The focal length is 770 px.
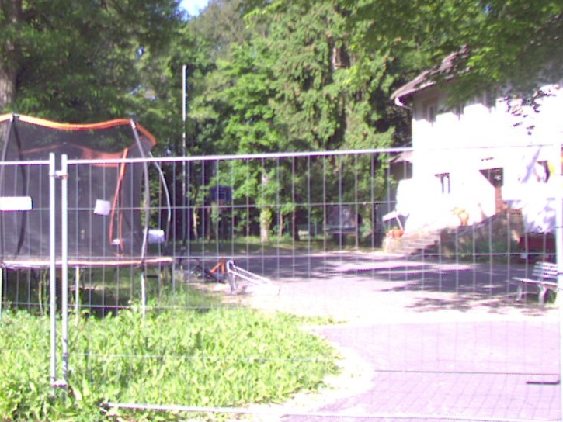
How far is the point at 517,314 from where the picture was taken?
536 inches

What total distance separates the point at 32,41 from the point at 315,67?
22724 millimetres

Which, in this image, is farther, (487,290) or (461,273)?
(461,273)

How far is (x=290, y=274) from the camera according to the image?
24183 mm

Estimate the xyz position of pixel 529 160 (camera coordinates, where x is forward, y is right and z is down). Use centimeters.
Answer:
(3176, 901, -188)

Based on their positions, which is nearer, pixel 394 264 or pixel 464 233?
pixel 394 264

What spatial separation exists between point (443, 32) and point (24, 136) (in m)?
11.5

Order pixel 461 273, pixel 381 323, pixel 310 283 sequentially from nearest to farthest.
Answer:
pixel 381 323 < pixel 310 283 < pixel 461 273

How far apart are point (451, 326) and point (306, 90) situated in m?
29.5

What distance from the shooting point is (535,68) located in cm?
1530

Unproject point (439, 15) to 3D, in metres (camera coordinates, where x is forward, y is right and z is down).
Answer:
(13.57, 2.50, -3.13)

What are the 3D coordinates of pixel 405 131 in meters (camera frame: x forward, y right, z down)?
(49.40, 7.16, -4.72)

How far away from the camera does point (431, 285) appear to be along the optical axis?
20.4 meters

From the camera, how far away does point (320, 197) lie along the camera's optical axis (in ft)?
124

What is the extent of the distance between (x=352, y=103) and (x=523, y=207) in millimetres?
9989

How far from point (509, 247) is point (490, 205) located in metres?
6.61

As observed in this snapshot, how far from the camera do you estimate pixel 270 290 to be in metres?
18.2

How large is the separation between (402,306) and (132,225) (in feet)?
22.6

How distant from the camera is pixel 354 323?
11958 mm

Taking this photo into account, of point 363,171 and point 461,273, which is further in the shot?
point 363,171

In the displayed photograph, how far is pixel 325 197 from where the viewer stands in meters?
38.4

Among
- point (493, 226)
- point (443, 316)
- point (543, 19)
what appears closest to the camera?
point (443, 316)

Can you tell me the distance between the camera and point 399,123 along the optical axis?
4914 cm
